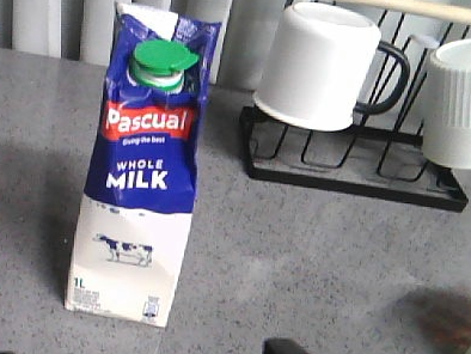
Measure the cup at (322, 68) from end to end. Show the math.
True span ≈ 12.5 cm
Endpoints: (271, 50), (400, 95)
Apparent span = √((400 − 271)² + (95 − 50)²) = 137 px
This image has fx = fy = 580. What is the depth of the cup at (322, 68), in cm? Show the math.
Distance = focal length × true span ÷ apparent span = 580 × 12.5 ÷ 137 = 52.9 cm
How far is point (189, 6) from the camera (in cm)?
70.5
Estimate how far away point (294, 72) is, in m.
0.518
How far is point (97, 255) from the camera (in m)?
0.379
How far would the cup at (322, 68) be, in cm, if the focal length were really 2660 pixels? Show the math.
Distance = focal length × true span ÷ apparent span = 2660 × 12.5 ÷ 137 = 242.7 cm
